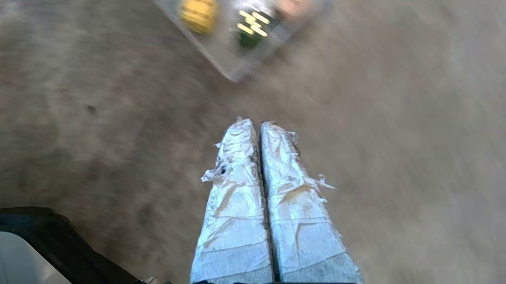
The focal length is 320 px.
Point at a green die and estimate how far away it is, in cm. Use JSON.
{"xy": [253, 27], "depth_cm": 53.7}
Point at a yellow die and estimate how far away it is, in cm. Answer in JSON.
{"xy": [198, 5], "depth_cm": 52.6}
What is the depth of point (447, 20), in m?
0.592
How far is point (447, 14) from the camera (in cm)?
59.2
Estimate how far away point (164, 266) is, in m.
0.576
